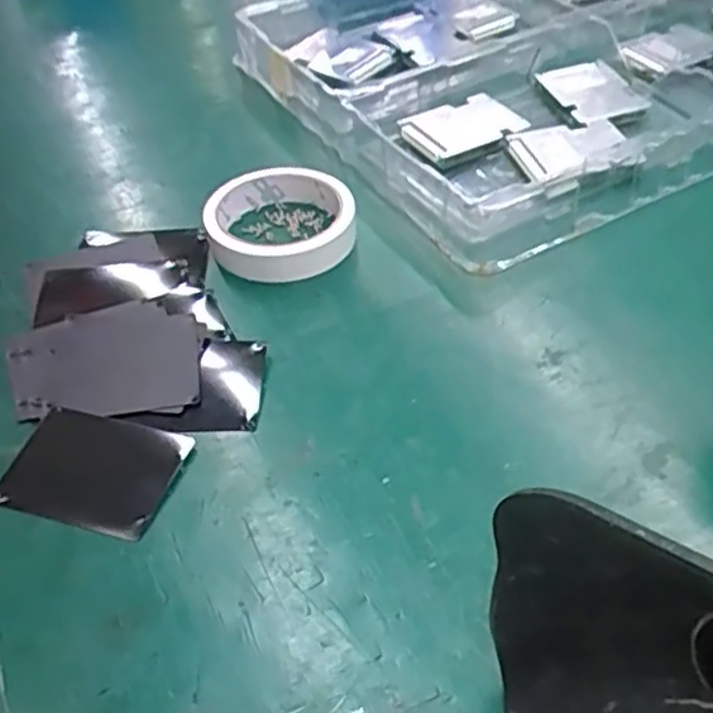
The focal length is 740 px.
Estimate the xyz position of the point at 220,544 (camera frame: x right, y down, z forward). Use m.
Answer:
(-0.061, 0.085, 0.332)

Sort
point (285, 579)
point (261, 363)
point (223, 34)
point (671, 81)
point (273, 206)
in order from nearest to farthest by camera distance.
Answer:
1. point (285, 579)
2. point (261, 363)
3. point (273, 206)
4. point (671, 81)
5. point (223, 34)

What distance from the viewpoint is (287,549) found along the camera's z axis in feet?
1.079

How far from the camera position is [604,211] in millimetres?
496

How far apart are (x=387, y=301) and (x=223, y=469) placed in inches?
5.85

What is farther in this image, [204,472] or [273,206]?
[273,206]

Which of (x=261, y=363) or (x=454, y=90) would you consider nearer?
(x=261, y=363)

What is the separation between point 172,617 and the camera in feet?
1.012

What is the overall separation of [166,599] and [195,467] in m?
0.074

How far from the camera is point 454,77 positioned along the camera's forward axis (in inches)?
23.52

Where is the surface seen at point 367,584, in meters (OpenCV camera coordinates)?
(0.005, 0.099, 0.313)

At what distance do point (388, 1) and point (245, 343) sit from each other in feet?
1.435

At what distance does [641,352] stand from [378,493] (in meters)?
0.169

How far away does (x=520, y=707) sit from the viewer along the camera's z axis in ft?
0.864

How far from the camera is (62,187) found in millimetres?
554

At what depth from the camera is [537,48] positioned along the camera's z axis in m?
0.608

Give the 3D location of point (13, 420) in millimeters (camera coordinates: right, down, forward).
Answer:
(-175, 34, 391)

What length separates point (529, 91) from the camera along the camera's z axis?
2.012 ft

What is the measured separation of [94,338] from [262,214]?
0.151 meters

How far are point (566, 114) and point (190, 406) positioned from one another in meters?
0.365

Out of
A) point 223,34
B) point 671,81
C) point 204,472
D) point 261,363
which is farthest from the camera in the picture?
point 223,34

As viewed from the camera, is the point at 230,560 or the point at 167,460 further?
the point at 167,460

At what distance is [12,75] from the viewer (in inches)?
25.14
